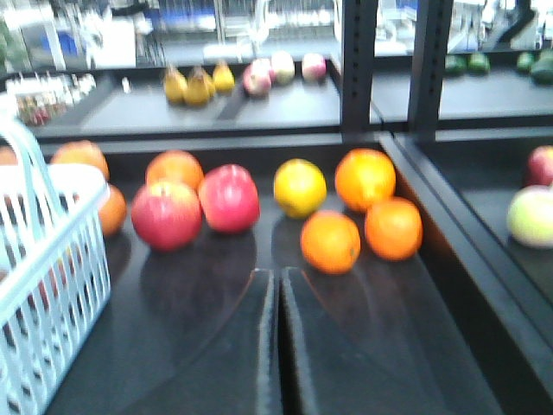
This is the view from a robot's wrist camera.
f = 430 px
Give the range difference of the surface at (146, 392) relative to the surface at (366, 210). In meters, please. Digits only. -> -0.248
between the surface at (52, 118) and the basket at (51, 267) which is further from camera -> surface at (52, 118)
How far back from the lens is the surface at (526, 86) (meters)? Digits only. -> 1.282
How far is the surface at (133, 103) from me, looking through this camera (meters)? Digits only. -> 1.303
